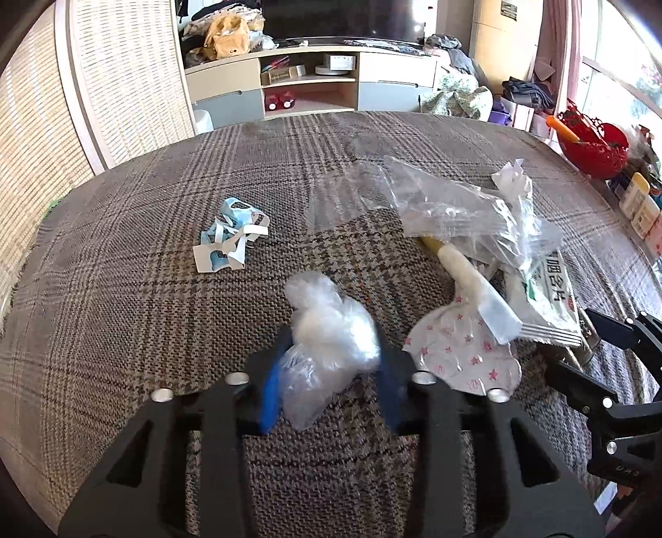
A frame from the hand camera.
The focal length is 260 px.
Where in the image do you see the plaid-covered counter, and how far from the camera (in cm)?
(124, 289), 14 cm
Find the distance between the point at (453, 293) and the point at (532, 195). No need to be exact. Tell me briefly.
My estimate is 20 cm.
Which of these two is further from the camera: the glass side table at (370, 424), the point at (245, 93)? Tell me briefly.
I'd need a view that shows the glass side table, and this one doesn't.
